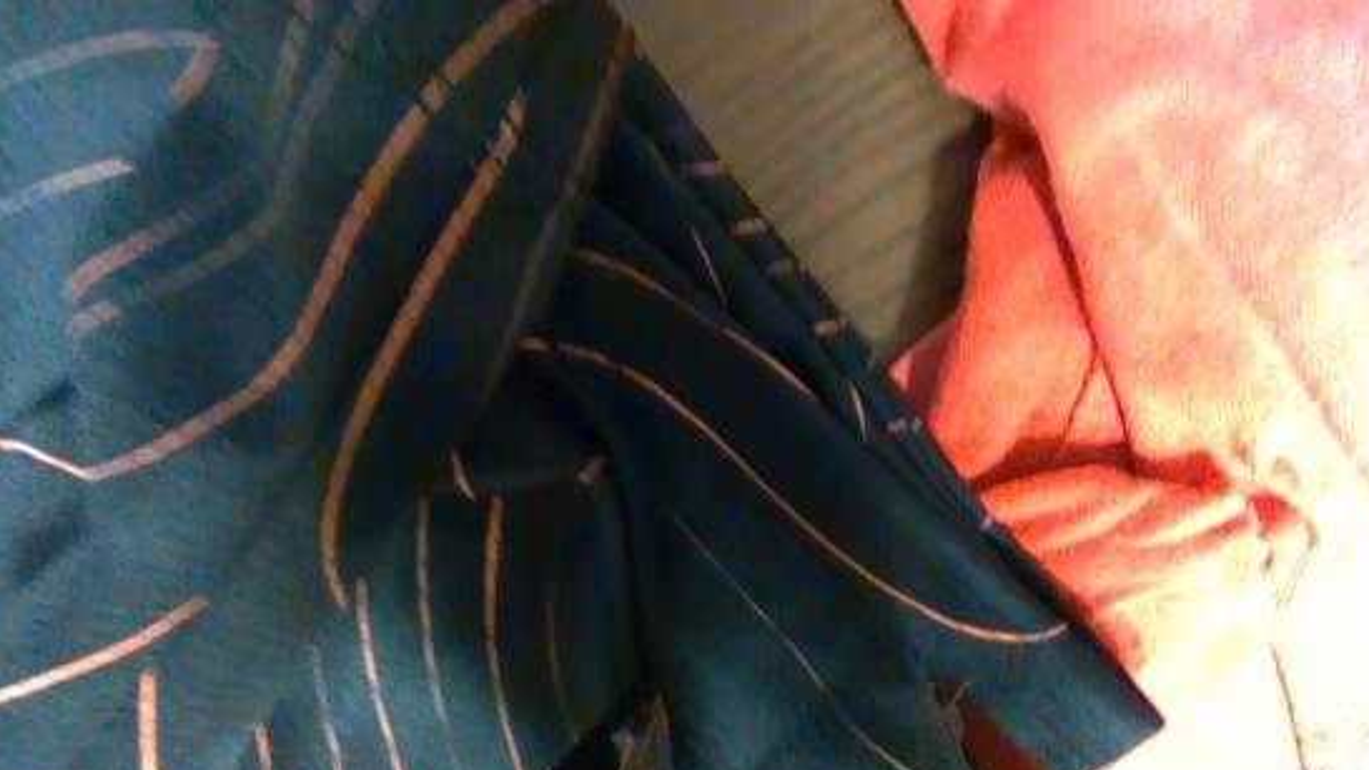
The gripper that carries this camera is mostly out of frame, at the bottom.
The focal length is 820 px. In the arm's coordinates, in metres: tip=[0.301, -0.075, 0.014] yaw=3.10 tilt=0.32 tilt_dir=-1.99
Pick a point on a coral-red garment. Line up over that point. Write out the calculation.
Coral-red garment: at (1249, 379)
Going straight down, the gripper lands at: (776, 707)
Offset right in the picture ≈ 0.060 m
Offset up in the picture ≈ 0.042 m
Picture right, in the arm's axes = (cos(yaw), sin(yaw)) = (cos(3.10), sin(3.10)) = (-0.999, 0.042)
Picture up, in the arm's axes = (-sin(yaw), cos(yaw)) = (-0.042, -0.999)
Move = offset right · picture right + offset up · picture up = 0.060 · (-0.999, 0.042) + 0.042 · (-0.042, -0.999) = (-0.062, -0.039) m
Target = tip + move = (0.301, -0.075) + (-0.062, -0.039) = (0.239, -0.114) m
Distance to move = √((-0.062)² + (-0.039)²) = 0.073 m
Lined up before moving (within 0.02 m)? 0.073 ≥ 0.02, so no
